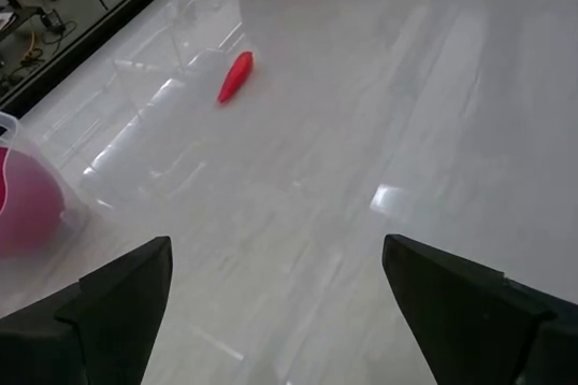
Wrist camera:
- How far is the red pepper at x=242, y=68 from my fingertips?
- 0.239 m
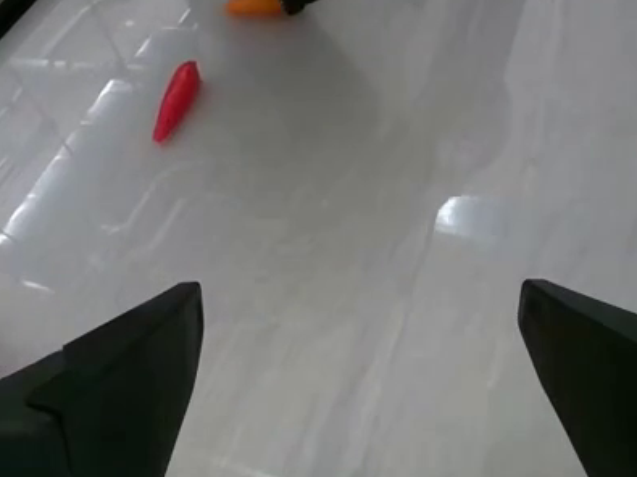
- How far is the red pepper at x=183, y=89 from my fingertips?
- 0.248 m
